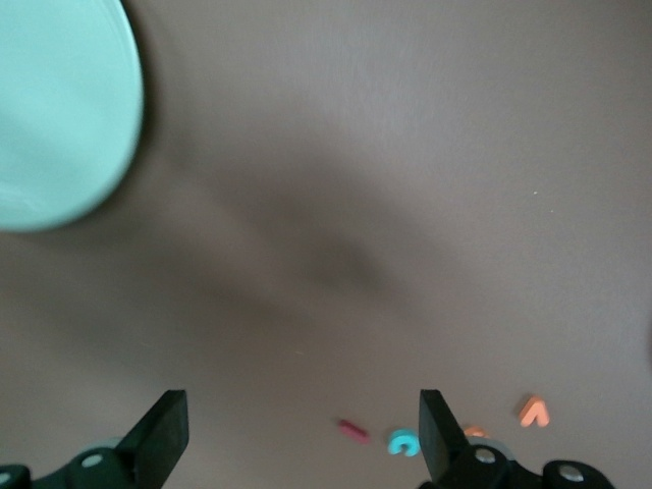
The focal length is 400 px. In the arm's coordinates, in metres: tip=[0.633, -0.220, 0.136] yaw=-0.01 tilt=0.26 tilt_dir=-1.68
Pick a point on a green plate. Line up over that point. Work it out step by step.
Green plate: at (71, 75)
Going straight down, the gripper lands at: (319, 267)
Error right in the picture ≈ -0.157 m
Error up in the picture ≈ 0.137 m
Picture right, in the arm's axes = (cos(yaw), sin(yaw)) = (cos(-0.01), sin(-0.01)) = (1.000, -0.010)
Picture up, in the arm's axes = (-sin(yaw), cos(yaw)) = (0.010, 1.000)
Move = error right × picture right + error up × picture up = -0.157 × (1.000, -0.010) + 0.137 × (0.010, 1.000) = (-0.156, 0.139) m
Goal = tip + move = (0.633, -0.220) + (-0.156, 0.139) = (0.477, -0.081) m
Length of the move = √((-0.156)² + 0.139²) = 0.209 m
Lined up before moving (within 0.02 m)? 0.209 ≥ 0.02, so no
